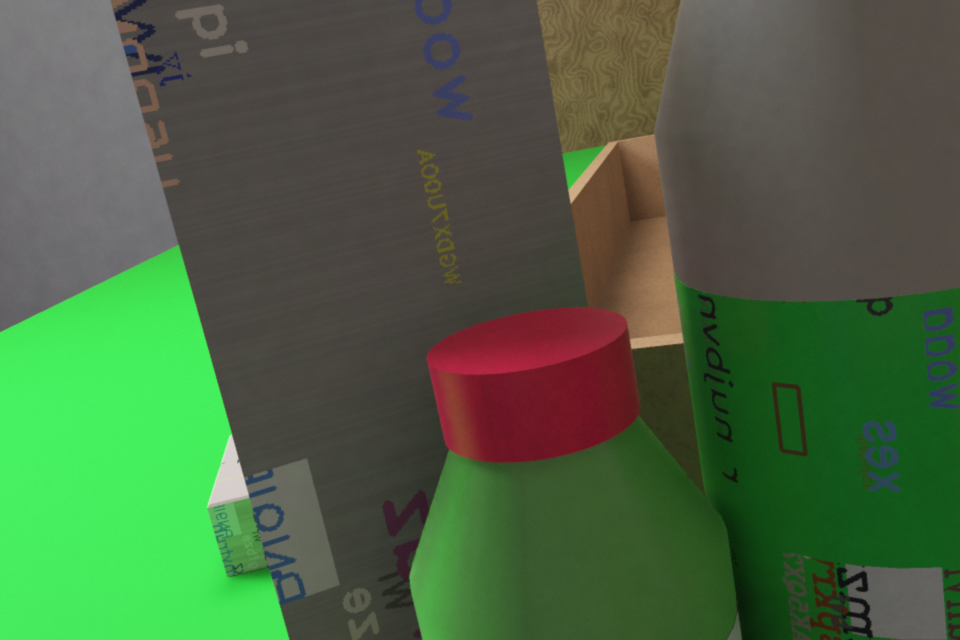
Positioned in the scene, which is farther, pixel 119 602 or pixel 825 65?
pixel 119 602

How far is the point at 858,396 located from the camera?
121mm

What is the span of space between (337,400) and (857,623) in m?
0.088

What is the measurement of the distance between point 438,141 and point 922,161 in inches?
3.00

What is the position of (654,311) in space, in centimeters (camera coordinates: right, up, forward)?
(10.1, 0.5, 53.5)

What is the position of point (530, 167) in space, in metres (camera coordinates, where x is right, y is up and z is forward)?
(0.009, 0.027, 0.162)

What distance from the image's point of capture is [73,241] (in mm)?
3102

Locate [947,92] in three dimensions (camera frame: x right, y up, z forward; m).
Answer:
(0.055, 0.027, 0.109)

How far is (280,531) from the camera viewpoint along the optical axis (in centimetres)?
15.9

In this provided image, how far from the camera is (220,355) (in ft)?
0.494

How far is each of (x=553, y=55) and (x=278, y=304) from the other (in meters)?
1.477

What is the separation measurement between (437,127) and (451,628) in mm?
80

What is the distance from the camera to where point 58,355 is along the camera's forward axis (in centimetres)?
75.8

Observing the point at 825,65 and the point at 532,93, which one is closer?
the point at 825,65

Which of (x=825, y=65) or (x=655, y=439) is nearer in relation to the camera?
(x=825, y=65)

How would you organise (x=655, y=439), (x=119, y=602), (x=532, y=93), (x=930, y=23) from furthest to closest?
1. (x=119, y=602)
2. (x=532, y=93)
3. (x=655, y=439)
4. (x=930, y=23)

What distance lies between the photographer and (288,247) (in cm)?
15.1

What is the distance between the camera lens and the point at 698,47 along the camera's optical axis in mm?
127

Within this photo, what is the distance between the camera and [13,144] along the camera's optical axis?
3.043 m

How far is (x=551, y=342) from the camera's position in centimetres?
13.2

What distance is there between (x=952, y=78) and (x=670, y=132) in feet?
0.122

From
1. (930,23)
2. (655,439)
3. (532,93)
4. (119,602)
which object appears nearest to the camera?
(930,23)

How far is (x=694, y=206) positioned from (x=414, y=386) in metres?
0.059
